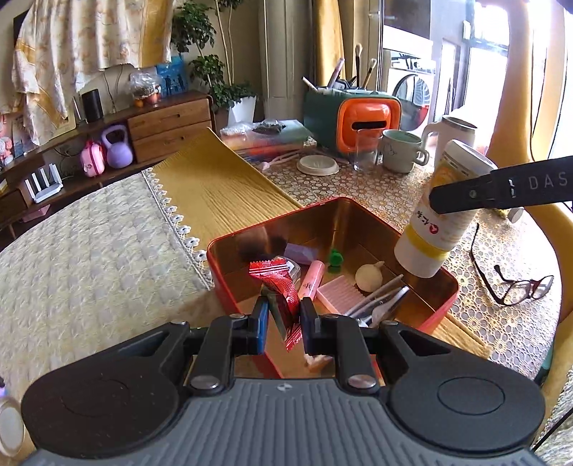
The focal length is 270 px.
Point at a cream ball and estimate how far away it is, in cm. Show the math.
Position in the image: (369, 277)
Opposite edges: (355, 276), (383, 277)
Size in the image = sqrt((383 - 355)^2 + (277 - 276)^2) = 28 px
Actual size: about 2.9 cm
Distance from the camera = focal length * actual size / size in the image = 270 * 2.9 / 28 = 28.0 cm
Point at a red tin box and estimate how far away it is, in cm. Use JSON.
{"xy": [361, 219], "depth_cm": 30.5}
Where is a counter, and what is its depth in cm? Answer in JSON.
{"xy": [358, 186], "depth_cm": 46.5}
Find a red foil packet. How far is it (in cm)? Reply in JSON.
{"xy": [283, 286], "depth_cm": 14.6}
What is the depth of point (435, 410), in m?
0.043
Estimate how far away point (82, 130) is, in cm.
117.0
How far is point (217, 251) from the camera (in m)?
0.260
